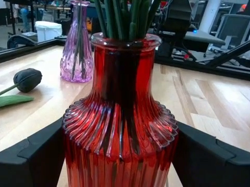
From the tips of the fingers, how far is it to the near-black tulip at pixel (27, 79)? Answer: 204 mm
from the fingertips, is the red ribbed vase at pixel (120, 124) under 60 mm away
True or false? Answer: true
